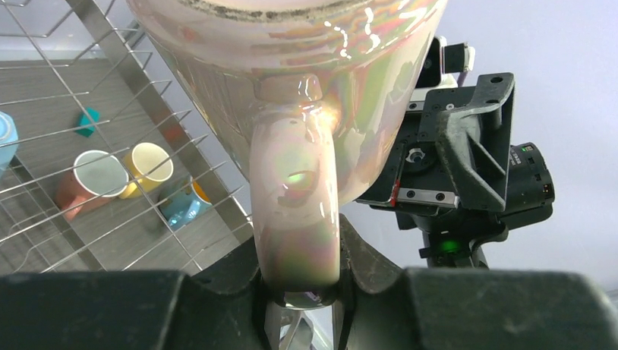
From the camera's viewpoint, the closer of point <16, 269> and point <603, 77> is point <16, 269>.
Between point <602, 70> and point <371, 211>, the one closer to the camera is point <602, 70>.
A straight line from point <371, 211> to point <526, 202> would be 50 centimeters long.
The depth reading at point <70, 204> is 49 centimeters.
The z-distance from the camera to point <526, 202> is 27 centimeters.
